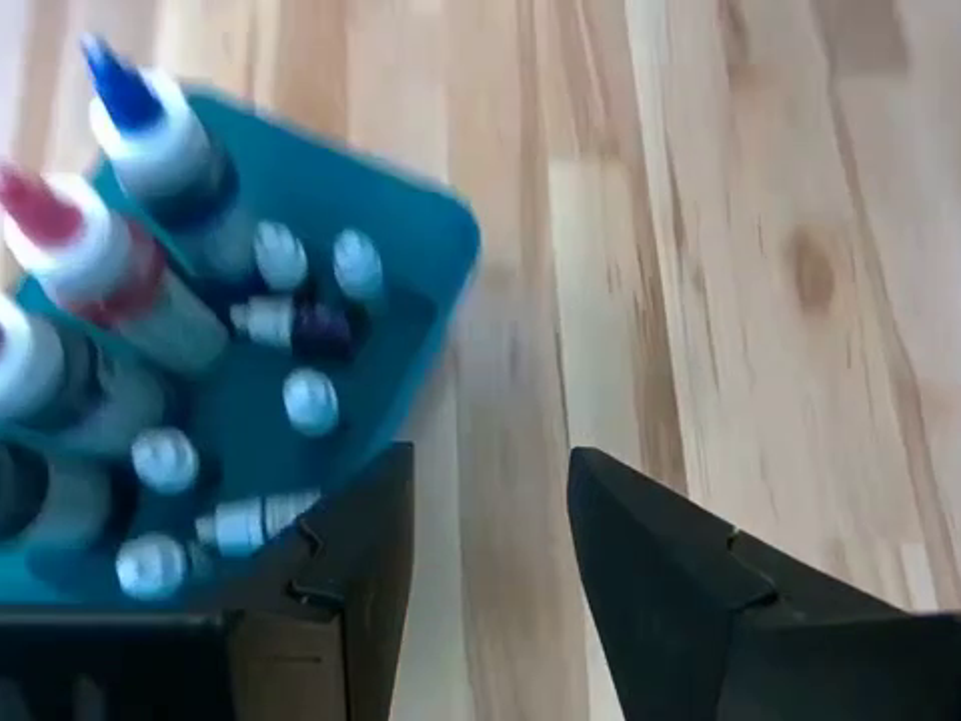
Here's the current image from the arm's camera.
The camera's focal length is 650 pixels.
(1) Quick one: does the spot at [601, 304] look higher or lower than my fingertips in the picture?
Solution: In the picture, the spot at [601, 304] appears higher than the fingertips.
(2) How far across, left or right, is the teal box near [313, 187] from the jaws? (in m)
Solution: I'd say 0.057 meters to the left.
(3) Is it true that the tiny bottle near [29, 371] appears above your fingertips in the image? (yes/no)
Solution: Yes.
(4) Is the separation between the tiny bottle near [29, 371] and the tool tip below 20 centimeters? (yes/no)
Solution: yes
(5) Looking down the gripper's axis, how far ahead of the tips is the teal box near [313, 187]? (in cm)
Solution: 13.7 centimeters more.
